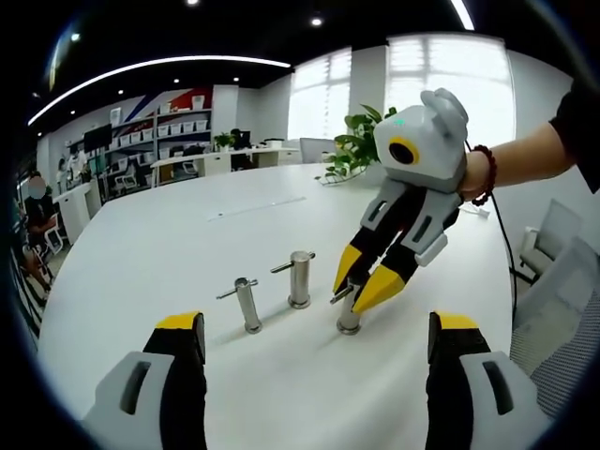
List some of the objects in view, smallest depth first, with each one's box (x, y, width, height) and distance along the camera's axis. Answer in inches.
green potted plant: [316, 105, 81, 79]; 30.4 in
gray mesh chair: [300, 138, 37, 26]; 67.8 in
white office desk: [151, 147, 151, 41]; 103.2 in
green potted plant: [214, 132, 20, 20]; 117.3 in
white storage bin: [192, 96, 12, 15]; 149.4 in
white storage bin: [183, 122, 11, 11]; 151.6 in
white storage bin: [195, 120, 13, 12]; 160.4 in

